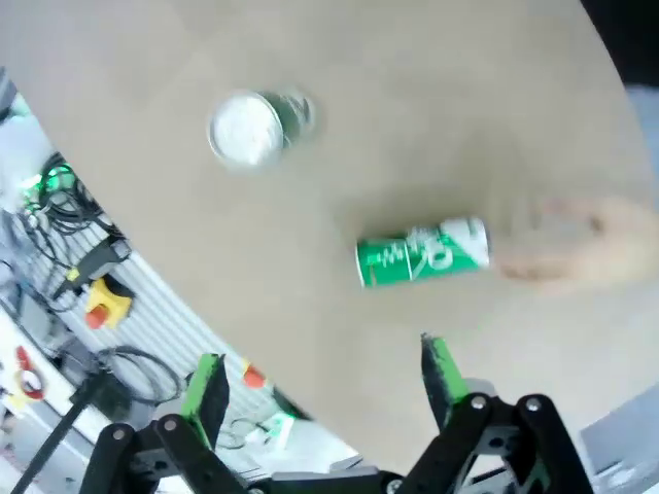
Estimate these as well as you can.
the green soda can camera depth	0.34 metres.
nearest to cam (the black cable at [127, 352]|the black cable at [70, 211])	The black cable at [70, 211].
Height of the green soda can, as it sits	0.05 metres.
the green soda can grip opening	0.05 metres.
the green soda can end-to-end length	0.13 metres.
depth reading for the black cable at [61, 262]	0.63 metres.
